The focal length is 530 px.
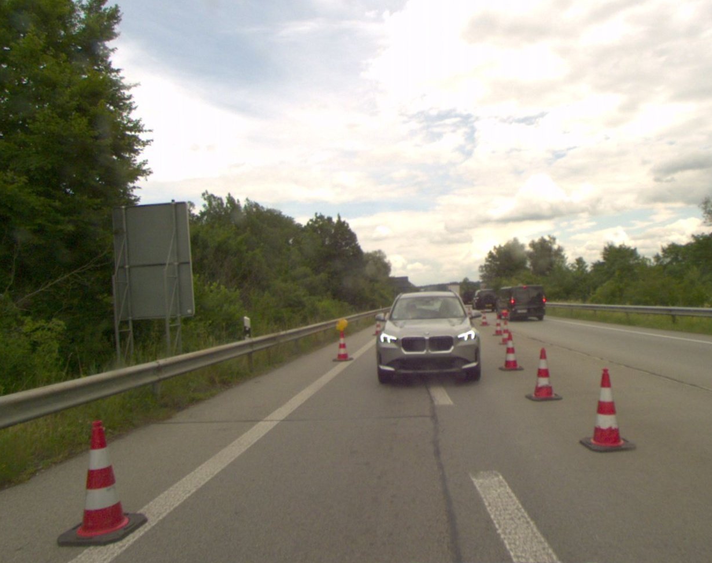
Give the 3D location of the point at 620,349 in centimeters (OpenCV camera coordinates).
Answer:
(716, 184, 1336)

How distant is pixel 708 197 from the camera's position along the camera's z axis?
4092 cm

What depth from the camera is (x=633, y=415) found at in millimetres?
6545

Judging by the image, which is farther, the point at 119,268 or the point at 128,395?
the point at 119,268

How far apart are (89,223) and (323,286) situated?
26845mm

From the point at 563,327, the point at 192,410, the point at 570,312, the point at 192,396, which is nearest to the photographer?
the point at 192,410

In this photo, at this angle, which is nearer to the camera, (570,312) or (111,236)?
(111,236)

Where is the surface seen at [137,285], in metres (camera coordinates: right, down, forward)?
(-4.51, 0.12, 11.71)

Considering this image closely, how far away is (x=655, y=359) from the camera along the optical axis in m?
11.4

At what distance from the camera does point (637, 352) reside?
12595 mm

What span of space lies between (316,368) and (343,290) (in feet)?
102

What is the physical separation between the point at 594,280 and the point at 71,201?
5614 centimetres

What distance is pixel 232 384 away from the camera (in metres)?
10.9

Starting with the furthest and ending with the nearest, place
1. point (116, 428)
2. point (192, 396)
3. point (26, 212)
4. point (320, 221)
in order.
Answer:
point (320, 221) > point (26, 212) > point (192, 396) > point (116, 428)

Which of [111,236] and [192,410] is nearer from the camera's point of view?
[192,410]

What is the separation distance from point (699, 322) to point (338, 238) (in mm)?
30936

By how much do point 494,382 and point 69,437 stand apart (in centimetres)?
670

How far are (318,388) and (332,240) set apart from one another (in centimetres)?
3599

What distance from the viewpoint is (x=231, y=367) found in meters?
11.0

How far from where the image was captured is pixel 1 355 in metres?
8.55

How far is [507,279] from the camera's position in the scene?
7553 centimetres

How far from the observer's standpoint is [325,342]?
19.2 meters

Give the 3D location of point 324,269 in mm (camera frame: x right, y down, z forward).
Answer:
(-2284, -907, 44237)
